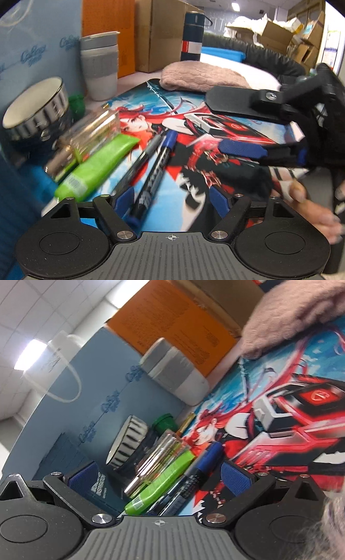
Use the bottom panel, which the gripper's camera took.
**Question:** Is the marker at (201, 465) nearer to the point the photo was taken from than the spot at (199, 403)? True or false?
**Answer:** True.

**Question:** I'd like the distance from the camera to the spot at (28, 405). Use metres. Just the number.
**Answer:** 3.307

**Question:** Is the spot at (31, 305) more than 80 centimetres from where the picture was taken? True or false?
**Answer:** True.

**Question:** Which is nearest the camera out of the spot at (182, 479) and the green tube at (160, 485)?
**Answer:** spot at (182, 479)

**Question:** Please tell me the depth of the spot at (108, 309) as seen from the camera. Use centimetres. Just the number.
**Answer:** 346.0

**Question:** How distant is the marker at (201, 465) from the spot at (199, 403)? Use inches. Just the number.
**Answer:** 8.2

